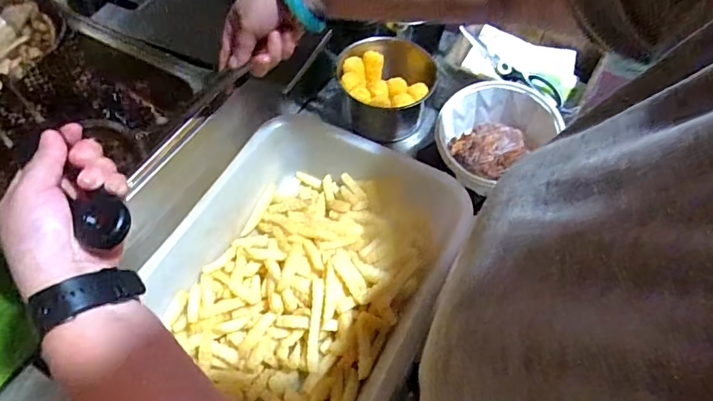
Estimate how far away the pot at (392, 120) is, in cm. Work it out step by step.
Opposite edges: (386, 36), (386, 143)
Physical size ≈ 16.7 cm
Size in the image = 143 − 36 = 107 px
Focal length ≈ 480 px
Distance from the camera = focal length × physical size ÷ size in the image = 480 × 16.7 ÷ 107 = 74.9 cm
